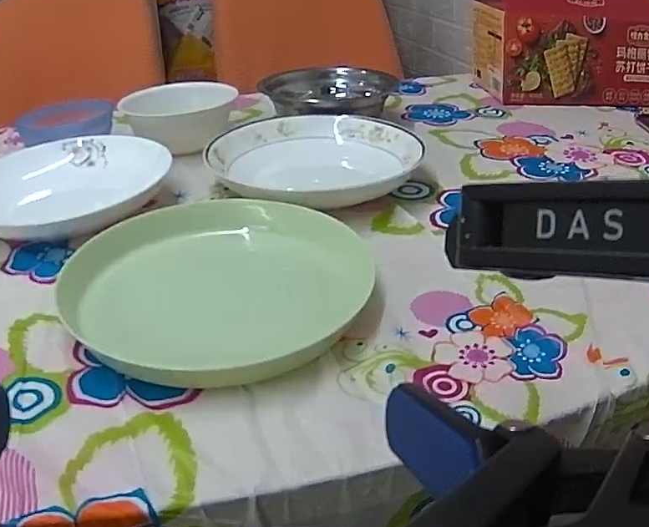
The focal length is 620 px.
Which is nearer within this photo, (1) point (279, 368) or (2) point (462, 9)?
(1) point (279, 368)

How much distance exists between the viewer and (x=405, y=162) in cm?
49.4

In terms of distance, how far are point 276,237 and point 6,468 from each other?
9.30 inches

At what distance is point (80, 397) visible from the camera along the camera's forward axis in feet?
0.90

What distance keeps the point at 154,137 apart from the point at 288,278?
241mm

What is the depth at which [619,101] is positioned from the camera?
69.4cm

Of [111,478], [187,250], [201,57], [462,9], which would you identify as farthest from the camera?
[201,57]

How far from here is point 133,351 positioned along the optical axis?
0.31 metres

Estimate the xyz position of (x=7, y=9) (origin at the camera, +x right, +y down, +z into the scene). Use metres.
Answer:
(-0.577, -0.478, 0.979)

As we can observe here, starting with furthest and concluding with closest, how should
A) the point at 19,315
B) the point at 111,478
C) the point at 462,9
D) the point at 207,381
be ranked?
the point at 462,9, the point at 19,315, the point at 207,381, the point at 111,478

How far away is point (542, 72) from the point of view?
673 mm

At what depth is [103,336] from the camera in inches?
12.47

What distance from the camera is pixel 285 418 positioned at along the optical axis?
0.27 meters

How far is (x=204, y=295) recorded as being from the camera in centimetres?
35.5

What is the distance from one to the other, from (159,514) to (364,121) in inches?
15.96

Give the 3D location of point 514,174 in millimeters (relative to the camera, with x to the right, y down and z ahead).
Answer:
(164, -73, 512)

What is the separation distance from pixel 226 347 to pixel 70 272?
0.11m

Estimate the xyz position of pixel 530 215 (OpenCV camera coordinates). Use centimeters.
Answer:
(4.6, -1.0, 13.2)

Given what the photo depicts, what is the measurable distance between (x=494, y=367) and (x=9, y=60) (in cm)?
104.0

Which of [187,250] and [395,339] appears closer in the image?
[395,339]

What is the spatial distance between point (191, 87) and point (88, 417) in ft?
1.39

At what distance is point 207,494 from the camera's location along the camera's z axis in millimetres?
231

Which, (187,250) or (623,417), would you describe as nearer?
(623,417)
